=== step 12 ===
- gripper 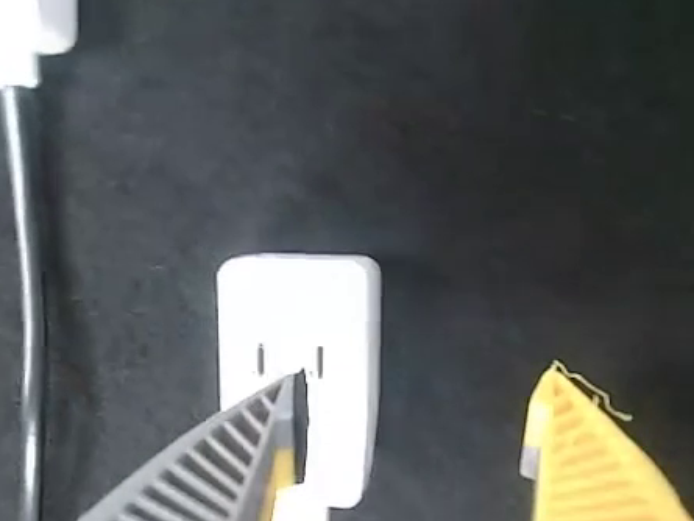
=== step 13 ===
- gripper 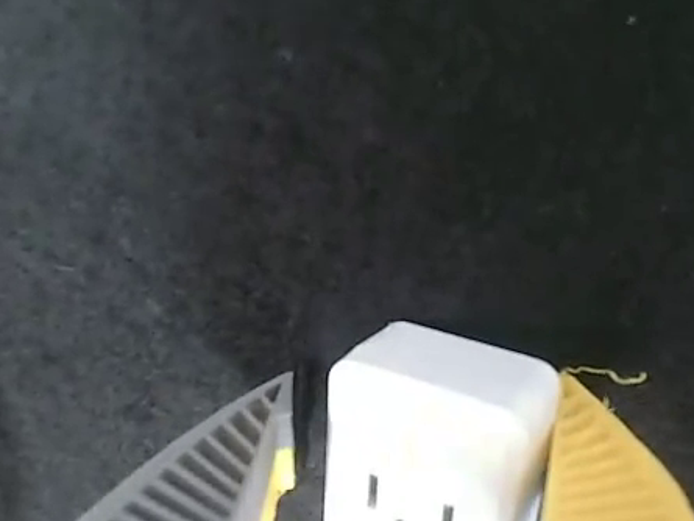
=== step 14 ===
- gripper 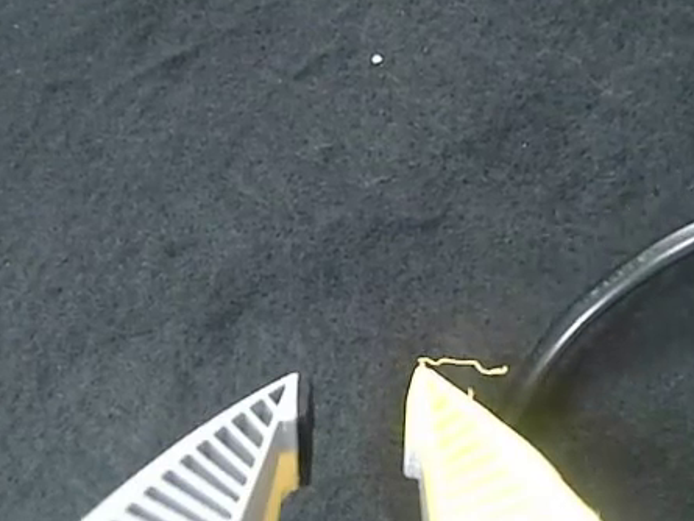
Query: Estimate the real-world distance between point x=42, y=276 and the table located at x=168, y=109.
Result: roughly 1.9 in
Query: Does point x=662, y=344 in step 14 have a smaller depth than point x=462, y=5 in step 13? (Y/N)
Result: N
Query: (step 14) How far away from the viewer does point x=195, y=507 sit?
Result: roughly 3.6 in
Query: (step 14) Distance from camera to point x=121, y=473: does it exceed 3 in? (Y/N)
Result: Y
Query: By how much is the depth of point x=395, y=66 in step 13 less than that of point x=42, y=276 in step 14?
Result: 2.5 in
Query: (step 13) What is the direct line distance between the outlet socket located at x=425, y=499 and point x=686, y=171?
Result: roughly 2.4 in
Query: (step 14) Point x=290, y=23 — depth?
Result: roughly 6.6 in
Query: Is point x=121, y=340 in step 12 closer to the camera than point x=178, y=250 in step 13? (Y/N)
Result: N
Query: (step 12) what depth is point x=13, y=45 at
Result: roughly 6.0 in
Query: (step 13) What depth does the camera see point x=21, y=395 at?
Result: roughly 4.9 in
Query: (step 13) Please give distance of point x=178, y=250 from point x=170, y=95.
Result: roughly 0.9 in
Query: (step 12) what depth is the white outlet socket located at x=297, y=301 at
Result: roughly 5.6 in
